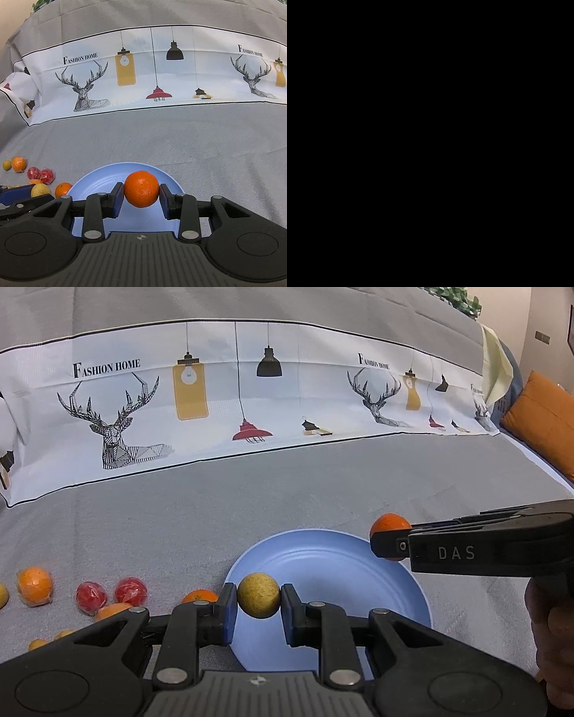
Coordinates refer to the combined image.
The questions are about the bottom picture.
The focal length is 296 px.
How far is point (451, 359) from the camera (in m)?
0.742
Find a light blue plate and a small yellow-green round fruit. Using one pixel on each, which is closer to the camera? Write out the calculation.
Light blue plate: at (349, 555), depth ≈ 31.7 cm
Small yellow-green round fruit: at (259, 594), depth ≈ 14.2 cm
Depths: 14.2 < 31.7
Closer to the camera: small yellow-green round fruit
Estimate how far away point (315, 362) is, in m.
0.583
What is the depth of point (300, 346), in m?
0.556
